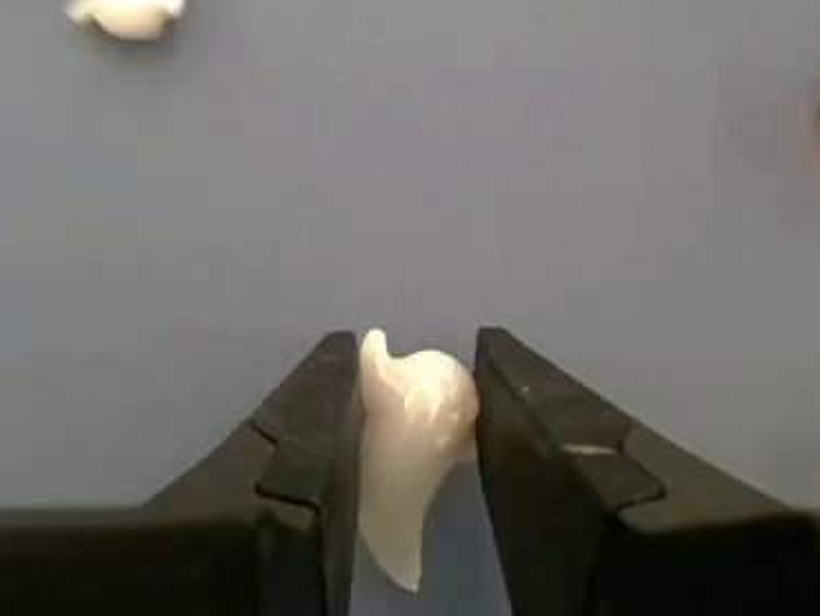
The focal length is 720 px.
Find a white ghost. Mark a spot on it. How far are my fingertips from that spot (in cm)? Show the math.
Where the fingertips would meet: pixel (411, 375), depth ≈ 10.9 cm
White ghost: pixel (418, 388), depth ≈ 10.6 cm
Forward = object depth - fingertip depth = 10.6 - 10.9 = -0.3 cm
Right of the fingertips ≈ 0.1 cm
Down from the fingertips ≈ 0.1 cm
Total distance = sqrt(forward^2 + right^2 + down^2) = sqrt((-0.3)^2 + 0.1^2 + 0.1^2) = 0.3 cm
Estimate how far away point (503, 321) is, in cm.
12.1
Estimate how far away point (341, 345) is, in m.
0.099
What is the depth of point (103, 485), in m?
0.112
